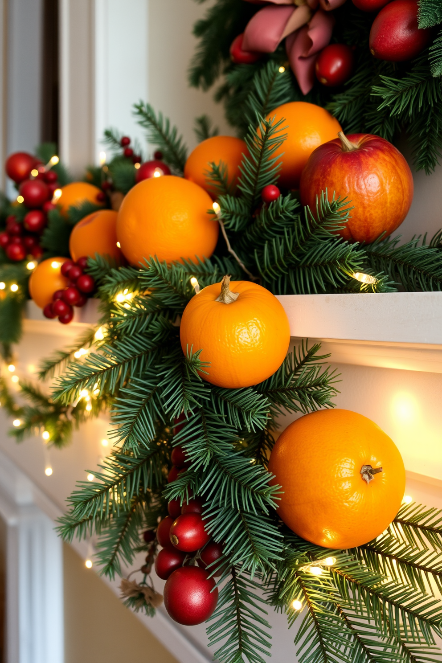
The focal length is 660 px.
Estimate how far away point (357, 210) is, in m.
0.416
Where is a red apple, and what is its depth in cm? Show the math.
Pixel: (360, 182)
Edge pixels: (314, 150), (405, 215)
Apparent span = sqrt((405 - 314)^2 + (215 - 150)^2) = 112 px
Physical span: about 7.1 cm
Distance = focal length * physical span / apparent span = 660 * 7.1 / 112 = 41.8 cm
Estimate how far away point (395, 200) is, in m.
0.418
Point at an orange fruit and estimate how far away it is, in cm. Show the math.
Pixel: (337, 479)
Edge pixels: (309, 415), (365, 542)
Apparent span = sqrt((365 - 309)^2 + (542 - 415)^2) = 139 px
Physical span: about 7.9 cm
Distance = focal length * physical span / apparent span = 660 * 7.9 / 139 = 37.5 cm
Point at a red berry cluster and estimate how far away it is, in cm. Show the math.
Pixel: (71, 291)
Edge pixels: (58, 319), (87, 256)
Apparent span = sqrt((87 - 58)^2 + (319 - 256)^2) = 69 px
Physical span: about 6.1 cm
Distance = focal length * physical span / apparent span = 660 * 6.1 / 69 = 58.3 cm
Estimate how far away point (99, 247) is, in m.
0.578
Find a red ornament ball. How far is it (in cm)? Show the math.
Pixel: (190, 595)
Edge pixels: (190, 566), (191, 625)
Apparent span = sqrt((191 - 190)^2 + (625 - 566)^2) = 59 px
Physical span: about 3.3 cm
Distance = focal length * physical span / apparent span = 660 * 3.3 / 59 = 36.9 cm
